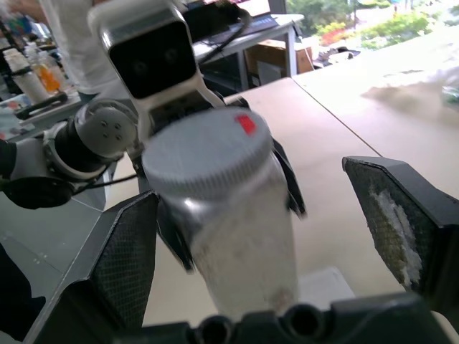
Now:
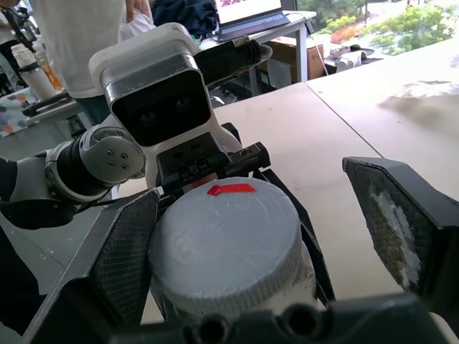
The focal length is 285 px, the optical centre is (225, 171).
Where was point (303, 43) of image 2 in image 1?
[292, 45]
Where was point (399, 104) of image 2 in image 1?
[379, 93]
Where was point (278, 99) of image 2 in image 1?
[266, 93]
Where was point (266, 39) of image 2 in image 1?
[254, 42]
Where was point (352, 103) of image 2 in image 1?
[335, 94]
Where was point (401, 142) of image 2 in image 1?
[380, 125]
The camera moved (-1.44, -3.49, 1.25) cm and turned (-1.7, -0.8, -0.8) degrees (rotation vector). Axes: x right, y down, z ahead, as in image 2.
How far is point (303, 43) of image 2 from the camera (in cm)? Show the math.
Match in image 1: (292, 45)
Lens distortion: small
Corrected for the turn = (292, 45) rotated by (1.7, 0.8, 0.8) degrees = (299, 35)
Shift in y = 35 − 43 = -8 px, too small to triangulate
Depth ≈ 114.7 cm
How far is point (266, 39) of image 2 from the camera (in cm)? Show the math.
Match in image 1: (254, 42)
Lens distortion: small
Corrected for the turn = (254, 42) rotated by (1.7, 0.8, 0.8) degrees = (260, 32)
Shift in y = 32 − 39 = -7 px, too small to triangulate
Depth ≈ 109.4 cm
